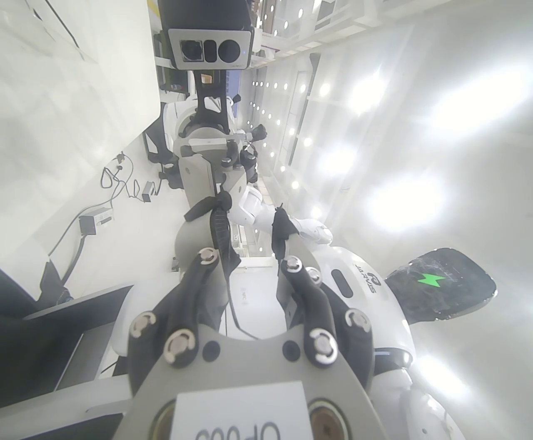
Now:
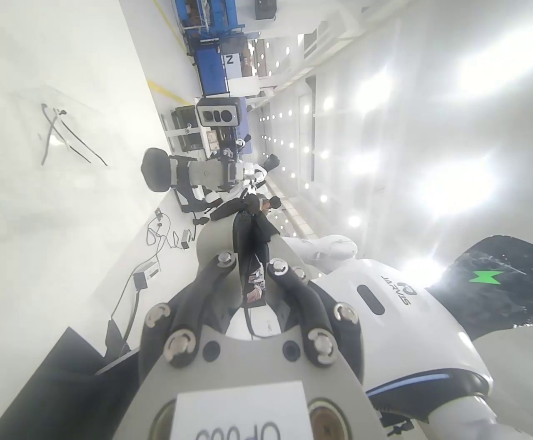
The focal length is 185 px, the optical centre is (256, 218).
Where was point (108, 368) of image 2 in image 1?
[43, 313]
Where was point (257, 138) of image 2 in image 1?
[245, 103]
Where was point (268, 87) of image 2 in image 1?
[270, 48]
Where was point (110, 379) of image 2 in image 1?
[44, 327]
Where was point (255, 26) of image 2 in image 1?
out of view
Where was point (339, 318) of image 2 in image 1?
on the gripper
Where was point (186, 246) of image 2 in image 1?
[148, 199]
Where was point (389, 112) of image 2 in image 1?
[376, 118]
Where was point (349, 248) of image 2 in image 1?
[328, 235]
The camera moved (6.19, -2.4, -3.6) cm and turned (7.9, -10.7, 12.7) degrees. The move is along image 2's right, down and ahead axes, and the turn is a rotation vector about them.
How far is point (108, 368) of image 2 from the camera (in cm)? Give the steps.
Match in image 1: (43, 313)
Lens distortion: small
Without the rotation = (43, 313) rotated by (-7.9, 10.7, -12.7) degrees = (120, 367)
Disparity in x = 120 - 108 = 12 px
Pixels from centre = 120 - 256 = -136 px
Depth = (focal length * move right - pixels from centre * move ahead) / disparity = (185 * 6.19 - (-136) * (-3.6)) / 12 = (1145.15 - 489.6) / 12 = 655.55 / 12 = 54.6 cm
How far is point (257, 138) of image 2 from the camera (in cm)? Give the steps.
Match in image 1: (245, 103)
Lens distortion: small
Without the rotation = (245, 103) rotated by (-7.9, 10.7, -12.7) degrees = (258, 137)
Disparity in x = 258 - 257 = 1 px, too small to triangulate
Depth by eye ~ 646.4 cm
